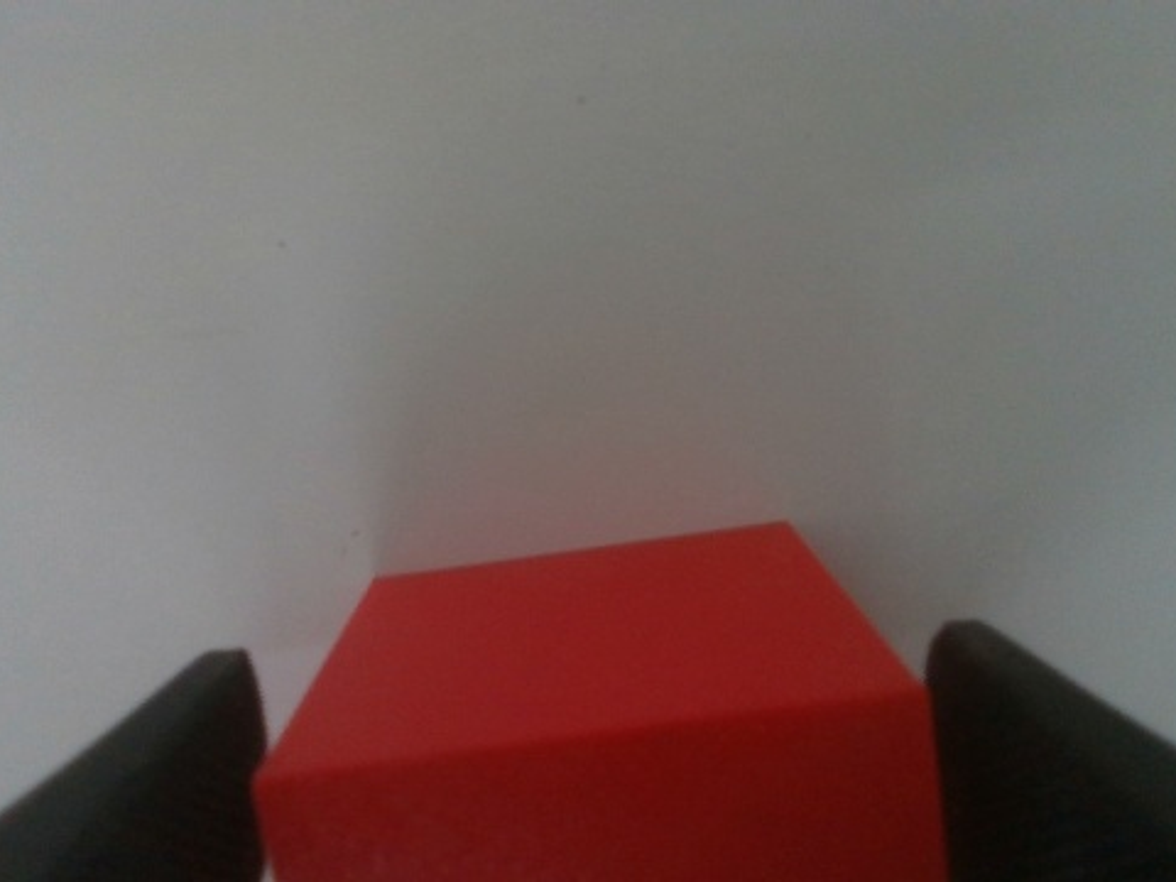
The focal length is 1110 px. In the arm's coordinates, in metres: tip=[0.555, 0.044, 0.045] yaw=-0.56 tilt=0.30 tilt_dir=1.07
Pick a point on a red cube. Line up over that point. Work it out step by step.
Red cube: at (628, 711)
Going straight down, the gripper lands at: (613, 713)
Gap right in the picture ≈ 0.002 m
Gap up in the picture ≈ 0.007 m
Picture right, in the arm's axes = (cos(yaw), sin(yaw)) = (cos(-0.56), sin(-0.56)) = (0.847, -0.531)
Picture up, in the arm's axes = (-sin(yaw), cos(yaw)) = (0.531, 0.847)
Move = gap right * picture right + gap up * picture up = 0.002 * (0.847, -0.531) + 0.007 * (0.531, 0.847) = (0.005, 0.005) m
Target = tip + move = (0.555, 0.044) + (0.005, 0.005) = (0.560, 0.049) m
Length of the move = sqrt(0.005^2 + 0.005^2) = 0.007 m
Already lined up (within 0.02 m)? 0.007 < 0.02, so yes
